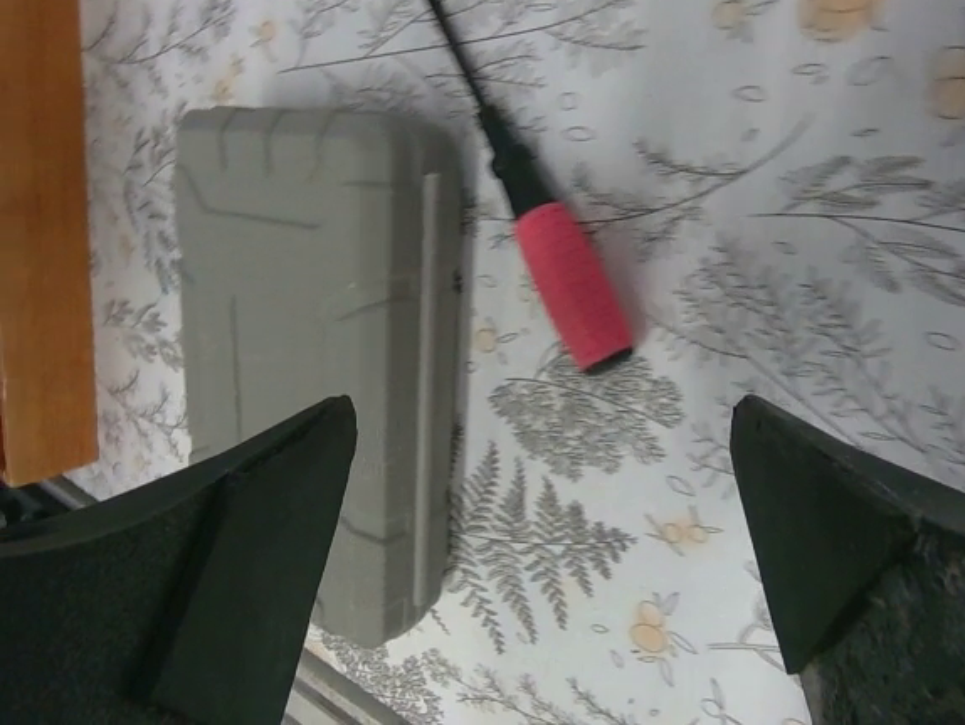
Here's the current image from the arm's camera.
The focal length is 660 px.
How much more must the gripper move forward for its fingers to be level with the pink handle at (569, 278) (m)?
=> 0.061 metres
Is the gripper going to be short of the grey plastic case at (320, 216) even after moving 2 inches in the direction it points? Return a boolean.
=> true
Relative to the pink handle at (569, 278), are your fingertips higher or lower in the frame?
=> lower
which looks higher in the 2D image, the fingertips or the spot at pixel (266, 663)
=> the fingertips
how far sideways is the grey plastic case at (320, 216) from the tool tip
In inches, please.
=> left: 2.9 inches
